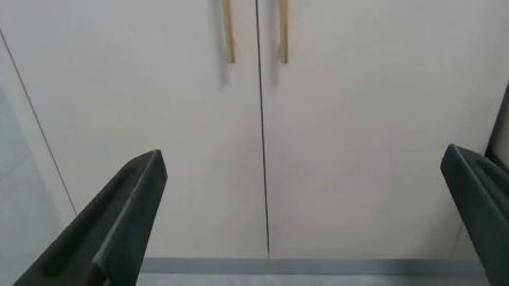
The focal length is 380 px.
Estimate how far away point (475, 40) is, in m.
0.576
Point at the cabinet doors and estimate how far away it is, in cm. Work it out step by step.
Location: (252, 79)
Edge pixels: (36, 115), (259, 104)
Apparent span = sqrt((259 - 36)**2 + (115 - 104)**2) = 223 px
Real span ~ 39.4 cm
Depth = focal length * real span / apparent span = 380 * 39.4 / 223 = 67.1 cm
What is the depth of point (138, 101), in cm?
64.1
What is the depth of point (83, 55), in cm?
59.5
